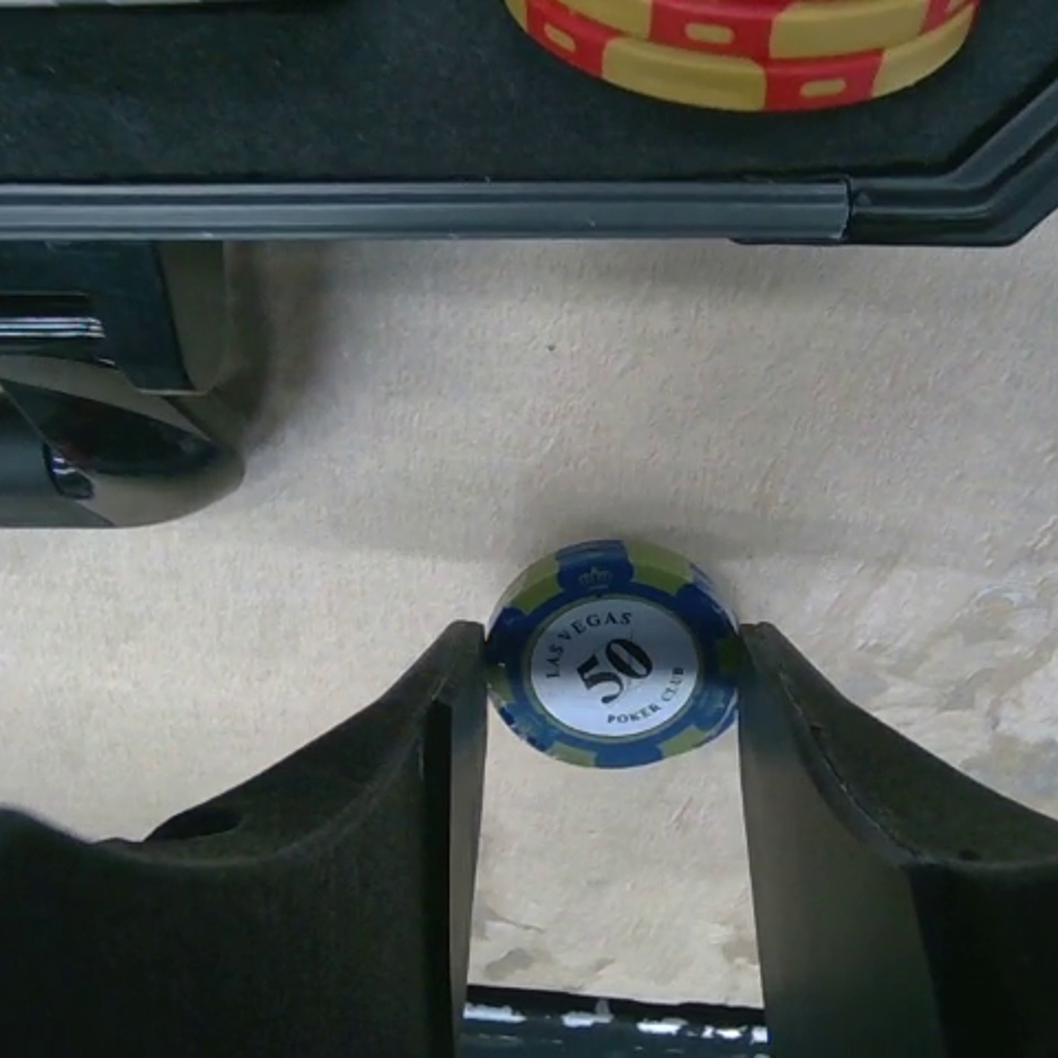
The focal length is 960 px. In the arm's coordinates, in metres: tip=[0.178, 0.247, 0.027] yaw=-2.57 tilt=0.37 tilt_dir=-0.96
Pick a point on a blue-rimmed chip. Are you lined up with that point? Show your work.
Blue-rimmed chip: at (611, 640)
Going straight down, the gripper lands at: (615, 642)
Error right in the image ≈ -0.001 m
Error up in the image ≈ 0.004 m
Image right, in the arm's axes = (cos(yaw), sin(yaw)) = (cos(-2.57), sin(-2.57)) = (-0.841, -0.541)
Image up, in the arm's axes = (-sin(yaw), cos(yaw)) = (0.541, -0.841)
Move = error right · image right + error up · image up = -0.001 · (-0.841, -0.541) + 0.004 · (0.541, -0.841) = (0.003, -0.003) m
New position = tip + move = (0.178, 0.247) + (0.003, -0.003) = (0.181, 0.244) m
Length of the move = √(0.003² + (-0.003)²) = 0.004 m
Lined up (within 0.02 m)? 0.004 < 0.02, so yes
